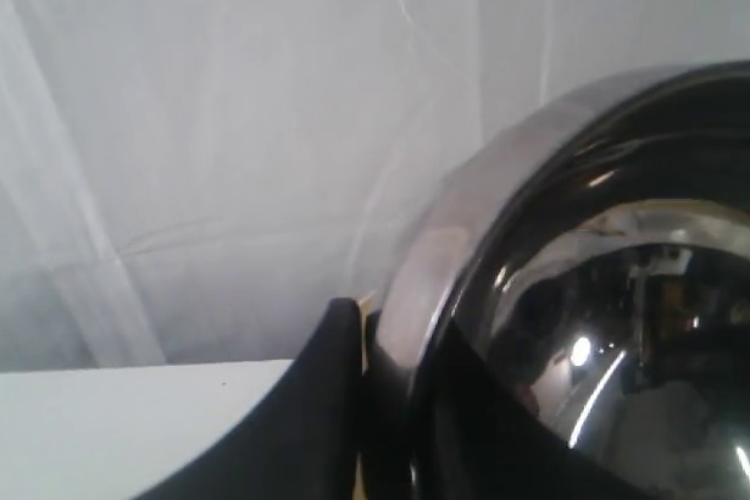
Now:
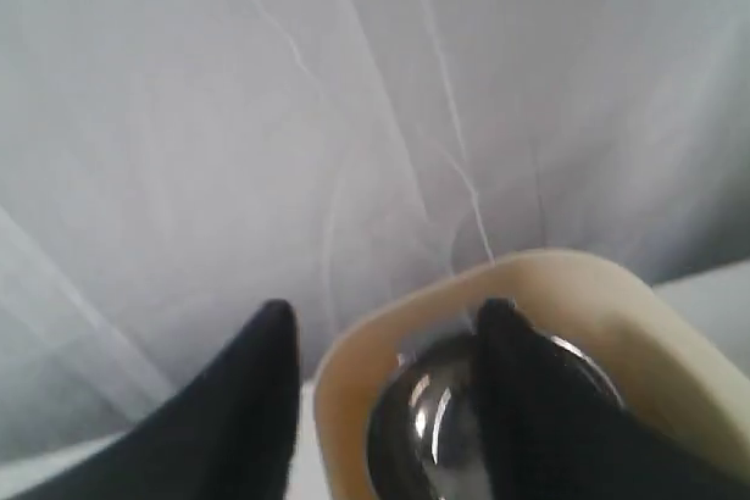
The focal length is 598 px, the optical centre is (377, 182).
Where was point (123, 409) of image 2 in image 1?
[98, 357]
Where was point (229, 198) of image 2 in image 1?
[276, 141]
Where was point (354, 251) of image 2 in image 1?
[389, 236]
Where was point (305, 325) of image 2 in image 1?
[315, 307]
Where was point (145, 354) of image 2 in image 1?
[141, 296]
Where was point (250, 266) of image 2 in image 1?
[276, 225]
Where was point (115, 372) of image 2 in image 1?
[104, 309]
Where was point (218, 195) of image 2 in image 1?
[266, 136]
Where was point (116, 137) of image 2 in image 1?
[180, 43]
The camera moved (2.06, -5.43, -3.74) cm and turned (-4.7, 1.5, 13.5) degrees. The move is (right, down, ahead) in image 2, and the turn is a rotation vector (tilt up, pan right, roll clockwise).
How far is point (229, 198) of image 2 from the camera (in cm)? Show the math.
Match in image 1: (276, 141)
Lens distortion: small
With the camera's turn undone = (276, 141) rotated by (4.7, -1.5, -13.5) degrees = (246, 118)
Disparity in y = 118 - 198 = -80 px
Pixels from centre = 118 - 182 = -64 px
Depth = (focal length * move down - pixels from centre * move ahead) / disparity = (598 * (-5.43) - (-64) * (-3.74)) / (-80) = (-3247.14 - 239.36) / (-80) = -3486.5 / (-80) = 43.6 cm
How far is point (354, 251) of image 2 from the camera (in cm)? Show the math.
Match in image 1: (389, 236)
Lens distortion: small
With the camera's turn undone = (389, 236) rotated by (4.7, -1.5, -13.5) degrees = (380, 185)
Disparity in y = 185 - 251 = -66 px
Pixels from centre = 185 - 182 = 3 px
Depth = (focal length * move down - pixels from centre * move ahead) / disparity = (598 * (-5.43) - 3 * (-3.74)) / (-66) = (-3247.14 - (-11.22)) / (-66) = -3235.92 / (-66) = 49.0 cm
